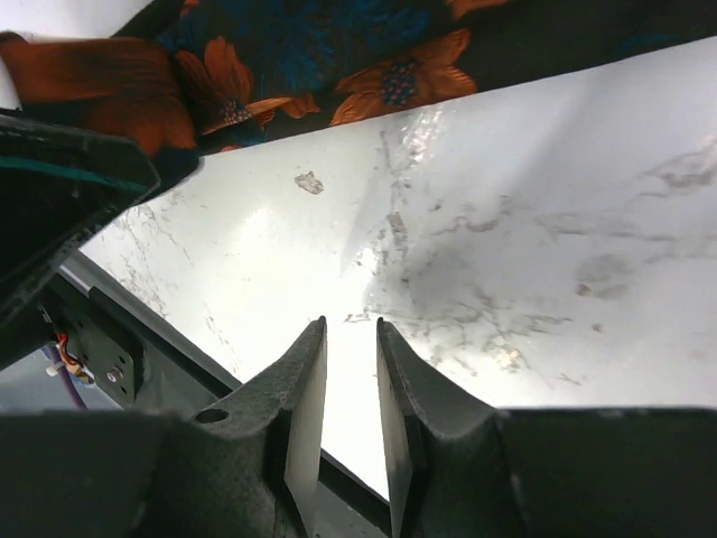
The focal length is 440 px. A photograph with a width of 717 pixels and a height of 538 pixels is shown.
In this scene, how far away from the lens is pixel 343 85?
0.12 metres

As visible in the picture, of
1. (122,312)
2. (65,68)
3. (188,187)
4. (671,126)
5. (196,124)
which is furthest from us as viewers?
(122,312)

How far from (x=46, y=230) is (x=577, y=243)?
0.13 m

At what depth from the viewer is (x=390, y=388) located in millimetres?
92

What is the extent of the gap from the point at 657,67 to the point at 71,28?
0.20 m

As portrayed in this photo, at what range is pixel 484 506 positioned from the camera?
3.4 centimetres

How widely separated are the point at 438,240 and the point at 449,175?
21 millimetres

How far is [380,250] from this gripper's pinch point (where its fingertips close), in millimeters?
29

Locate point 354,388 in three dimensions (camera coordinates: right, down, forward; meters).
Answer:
(-0.001, 0.052, 0.192)

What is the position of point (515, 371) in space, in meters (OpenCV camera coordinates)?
(0.052, 0.033, 0.143)

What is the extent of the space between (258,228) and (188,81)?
5.8cm

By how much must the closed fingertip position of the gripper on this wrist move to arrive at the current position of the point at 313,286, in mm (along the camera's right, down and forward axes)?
(-15, -14, 24)

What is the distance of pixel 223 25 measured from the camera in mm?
120

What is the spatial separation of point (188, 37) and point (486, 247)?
0.354ft

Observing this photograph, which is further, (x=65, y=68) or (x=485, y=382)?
(x=485, y=382)

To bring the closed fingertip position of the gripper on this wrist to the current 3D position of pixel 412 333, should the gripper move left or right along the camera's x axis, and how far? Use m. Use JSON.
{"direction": "right", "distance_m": 0.022}

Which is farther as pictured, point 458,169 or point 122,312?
point 122,312

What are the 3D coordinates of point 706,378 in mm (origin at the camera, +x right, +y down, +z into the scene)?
(91, 28, 113)

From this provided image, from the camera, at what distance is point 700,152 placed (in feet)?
0.30

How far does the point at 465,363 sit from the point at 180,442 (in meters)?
0.13

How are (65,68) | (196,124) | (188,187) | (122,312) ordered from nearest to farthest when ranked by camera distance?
(65,68) < (196,124) < (188,187) < (122,312)

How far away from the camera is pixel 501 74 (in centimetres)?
9.6

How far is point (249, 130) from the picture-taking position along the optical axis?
14.3 cm

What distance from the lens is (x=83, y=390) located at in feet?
1.21

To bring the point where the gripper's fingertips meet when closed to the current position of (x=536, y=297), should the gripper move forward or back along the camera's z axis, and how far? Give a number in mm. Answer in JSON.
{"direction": "back", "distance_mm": 22}

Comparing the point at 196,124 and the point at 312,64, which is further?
the point at 196,124

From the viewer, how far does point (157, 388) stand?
0.30 metres
